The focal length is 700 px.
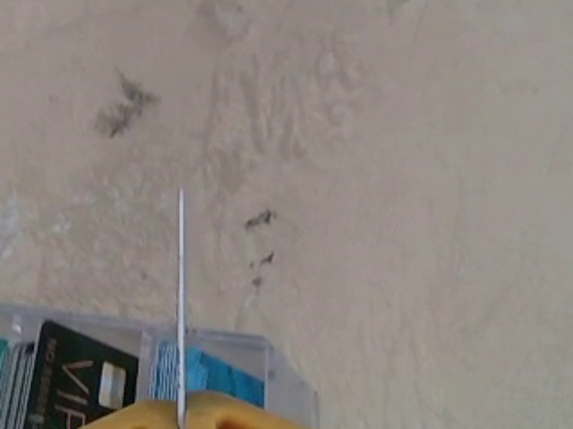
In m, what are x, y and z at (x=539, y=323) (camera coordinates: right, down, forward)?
(0.083, 0.036, 0.253)

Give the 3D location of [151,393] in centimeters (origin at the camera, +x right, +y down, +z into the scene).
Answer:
(-3.3, 4.4, 17.4)

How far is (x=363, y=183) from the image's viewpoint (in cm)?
27.5

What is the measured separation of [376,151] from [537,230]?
0.210 ft

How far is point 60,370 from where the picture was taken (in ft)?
0.553

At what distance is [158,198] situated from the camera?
0.262 meters

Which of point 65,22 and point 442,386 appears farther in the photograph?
point 65,22

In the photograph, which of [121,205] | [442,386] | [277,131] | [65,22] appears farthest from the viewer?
[65,22]

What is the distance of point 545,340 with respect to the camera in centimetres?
25.1

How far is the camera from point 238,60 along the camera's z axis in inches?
11.84

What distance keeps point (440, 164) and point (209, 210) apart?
92 mm

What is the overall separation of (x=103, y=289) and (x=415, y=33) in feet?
0.587

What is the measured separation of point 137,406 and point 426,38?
0.863 feet

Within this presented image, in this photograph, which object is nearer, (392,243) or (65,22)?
(392,243)

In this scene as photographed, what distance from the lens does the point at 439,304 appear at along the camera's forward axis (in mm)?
253

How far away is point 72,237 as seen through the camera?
249 mm

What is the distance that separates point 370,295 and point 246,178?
63 mm

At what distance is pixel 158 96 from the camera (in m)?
0.286

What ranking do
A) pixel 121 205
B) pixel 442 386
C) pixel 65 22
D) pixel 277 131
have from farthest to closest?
pixel 65 22, pixel 277 131, pixel 121 205, pixel 442 386

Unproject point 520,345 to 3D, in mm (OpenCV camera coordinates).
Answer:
(76, 43, 248)

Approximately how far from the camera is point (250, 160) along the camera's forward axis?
0.901 ft

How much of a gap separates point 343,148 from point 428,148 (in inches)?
1.30

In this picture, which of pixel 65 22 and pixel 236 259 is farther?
pixel 65 22
